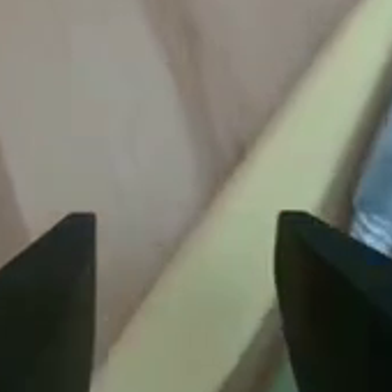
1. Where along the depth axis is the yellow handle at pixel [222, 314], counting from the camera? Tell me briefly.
The yellow handle at pixel [222, 314] lies at roughly 0.146 metres from the camera.
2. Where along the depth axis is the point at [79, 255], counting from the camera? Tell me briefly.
The point at [79, 255] lies at roughly 0.089 metres from the camera.
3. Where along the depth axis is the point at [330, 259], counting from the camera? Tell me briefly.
The point at [330, 259] lies at roughly 0.091 metres from the camera.
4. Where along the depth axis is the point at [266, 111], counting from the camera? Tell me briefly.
The point at [266, 111] lies at roughly 0.157 metres from the camera.
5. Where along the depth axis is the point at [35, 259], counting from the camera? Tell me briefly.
The point at [35, 259] lies at roughly 0.087 metres from the camera.
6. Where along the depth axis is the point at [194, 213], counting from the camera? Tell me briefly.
The point at [194, 213] lies at roughly 0.150 metres from the camera.
